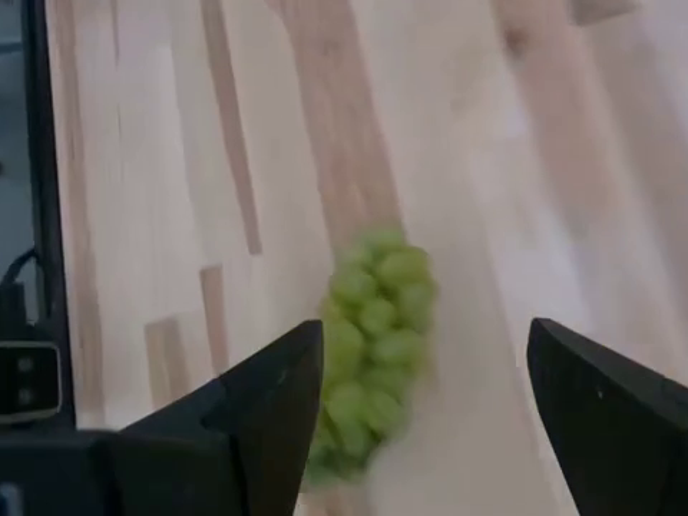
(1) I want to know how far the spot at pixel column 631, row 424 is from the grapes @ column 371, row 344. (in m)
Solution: about 0.166 meters
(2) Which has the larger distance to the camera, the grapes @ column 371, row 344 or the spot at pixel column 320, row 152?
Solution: the spot at pixel column 320, row 152
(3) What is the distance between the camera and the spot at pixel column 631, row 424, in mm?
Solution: about 65 millimeters
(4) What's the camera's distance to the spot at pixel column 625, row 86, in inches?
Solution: about 10.5 inches
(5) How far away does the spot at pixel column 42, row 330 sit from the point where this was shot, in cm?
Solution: about 31.7 centimeters
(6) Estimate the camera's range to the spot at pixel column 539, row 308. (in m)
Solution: about 0.255 meters
